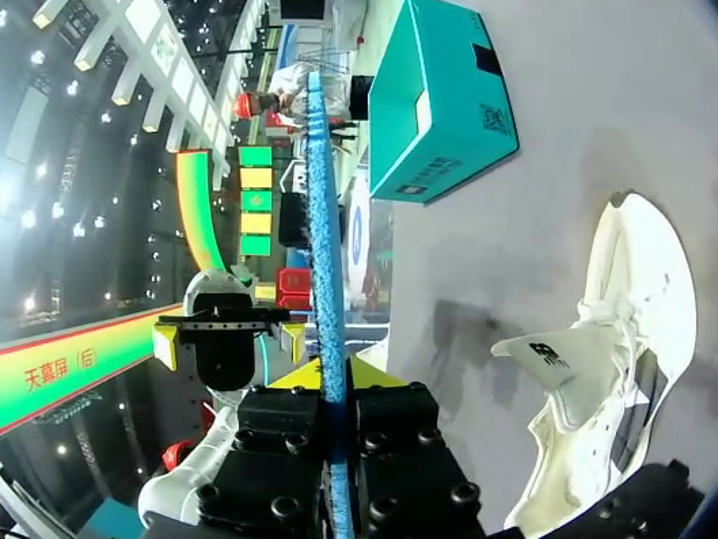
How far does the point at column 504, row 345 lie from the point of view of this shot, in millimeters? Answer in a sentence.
It's roughly 139 mm from the lens.
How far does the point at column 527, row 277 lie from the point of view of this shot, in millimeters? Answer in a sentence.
It's roughly 328 mm from the lens.
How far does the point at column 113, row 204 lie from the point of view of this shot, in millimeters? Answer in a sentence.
It's roughly 4246 mm from the lens.
